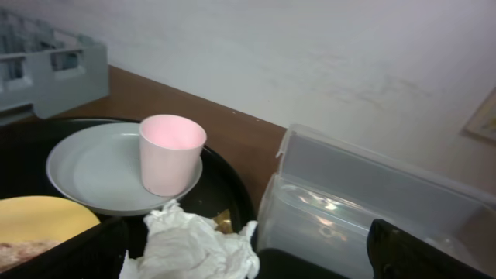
(1) If you ran a tape measure from the lens to each object, which of the tissue or the cup would give the smaller reading?
Solution: the tissue
(2) If a perception system reported the tissue's side relative to the gripper in the camera view with left and right swapped by a bug, which side would it report, right or left?
Solution: right
(3) Should someone who says the cup appears right of the gripper in the wrist camera view be corrected?
Solution: yes
